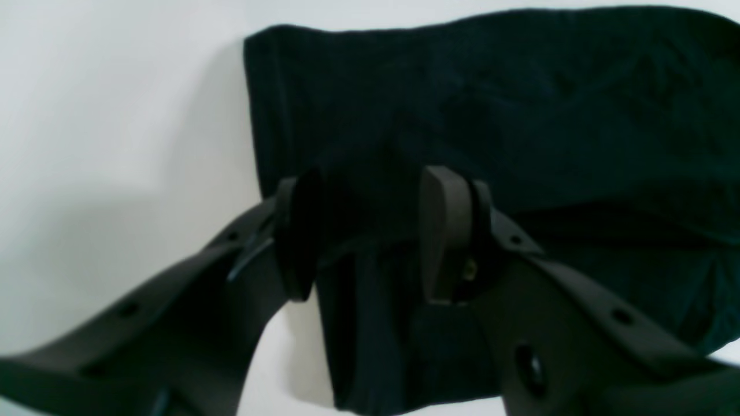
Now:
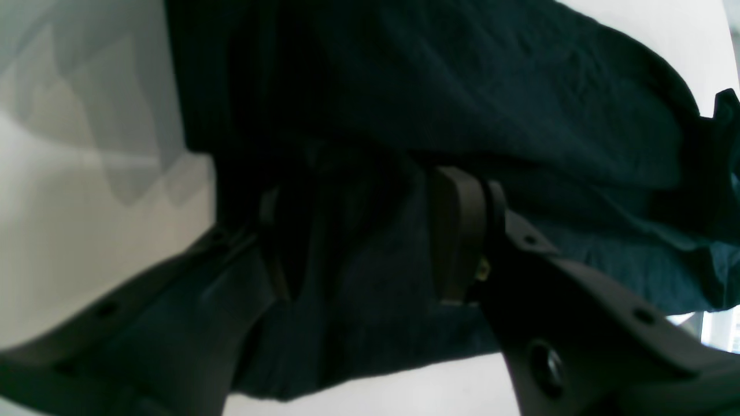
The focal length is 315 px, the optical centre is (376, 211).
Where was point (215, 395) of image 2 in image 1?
on the gripper
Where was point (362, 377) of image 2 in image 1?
[440, 402]
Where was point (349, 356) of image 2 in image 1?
[426, 387]
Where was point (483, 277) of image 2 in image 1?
on the gripper
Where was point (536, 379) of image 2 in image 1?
on the gripper
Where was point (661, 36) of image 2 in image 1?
out of view
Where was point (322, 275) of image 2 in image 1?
[396, 325]
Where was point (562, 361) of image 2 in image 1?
on the gripper
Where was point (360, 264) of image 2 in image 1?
[426, 314]
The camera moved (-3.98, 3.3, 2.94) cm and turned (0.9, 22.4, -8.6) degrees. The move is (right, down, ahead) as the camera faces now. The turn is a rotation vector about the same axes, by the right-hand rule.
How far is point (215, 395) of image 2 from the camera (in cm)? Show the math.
Same point in image 1: it moves with the camera, so can't triangulate
Depth by eye ≈ 7.4 cm
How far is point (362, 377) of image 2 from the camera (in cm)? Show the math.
Same point in image 1: (440, 402)
Lens distortion: small
Corrected for the turn = (440, 402) rotated by (-0.9, -22.4, 8.6) degrees = (285, 410)
Disparity in x = 285 − 362 = -77 px
Pixels from centre = 285 − 376 = -91 px
Depth = (focal length × move right − pixels from centre × move ahead) / disparity = (315 × (-3.98) − (-91) × 2.94) / (-77) = (-1253.7 − (-267.54)) / (-77) = -986.16 / (-77) = 12.8 cm
